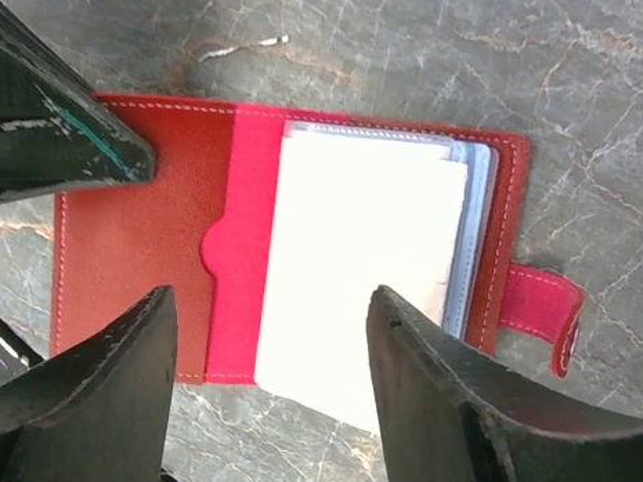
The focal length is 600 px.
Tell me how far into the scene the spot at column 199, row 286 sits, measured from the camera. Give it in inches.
I'd say 8.5 inches.
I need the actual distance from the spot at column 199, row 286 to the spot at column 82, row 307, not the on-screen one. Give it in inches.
Around 1.7 inches.
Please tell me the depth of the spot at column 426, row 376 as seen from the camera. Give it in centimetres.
That's 9.2 centimetres.
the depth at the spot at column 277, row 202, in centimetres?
About 21.1 centimetres.
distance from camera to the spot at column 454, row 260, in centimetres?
Close to 18.9 centimetres.
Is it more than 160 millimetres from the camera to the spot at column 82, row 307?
yep
